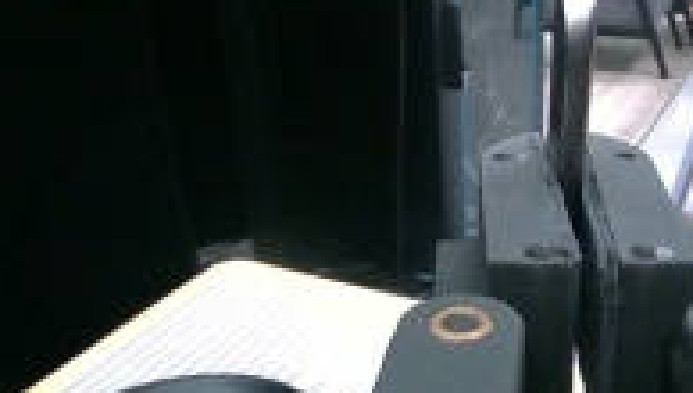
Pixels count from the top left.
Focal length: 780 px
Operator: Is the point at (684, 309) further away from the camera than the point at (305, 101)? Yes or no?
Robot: no
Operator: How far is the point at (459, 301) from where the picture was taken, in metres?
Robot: 0.07
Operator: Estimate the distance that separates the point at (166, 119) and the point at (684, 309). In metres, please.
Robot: 1.55
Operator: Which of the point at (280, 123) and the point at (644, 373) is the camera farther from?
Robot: point at (280, 123)
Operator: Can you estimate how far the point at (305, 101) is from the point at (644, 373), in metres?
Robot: 1.56
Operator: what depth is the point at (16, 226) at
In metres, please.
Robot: 1.35
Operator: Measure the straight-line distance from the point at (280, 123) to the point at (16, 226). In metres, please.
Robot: 0.53
